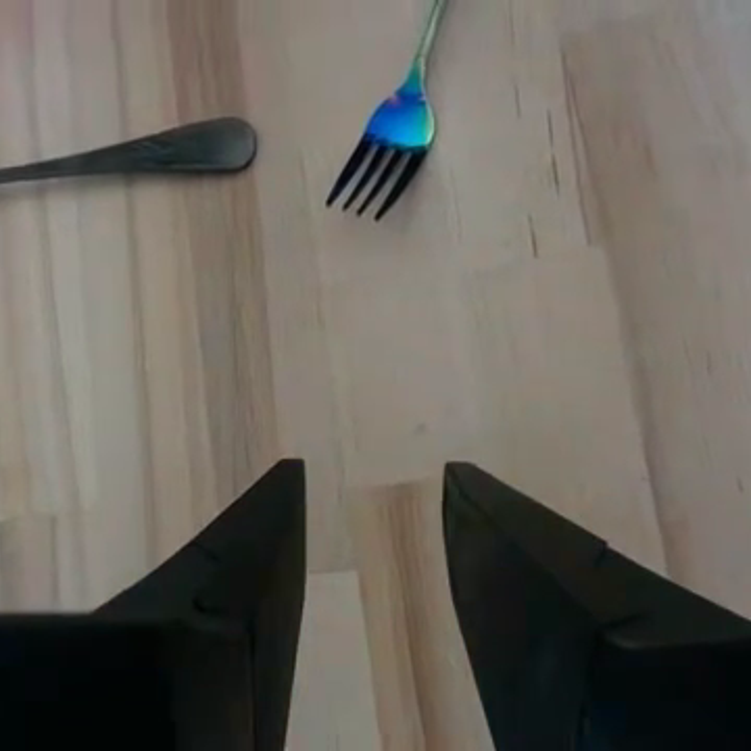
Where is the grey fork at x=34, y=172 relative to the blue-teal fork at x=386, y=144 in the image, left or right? left
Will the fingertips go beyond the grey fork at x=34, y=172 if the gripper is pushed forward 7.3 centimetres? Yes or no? no
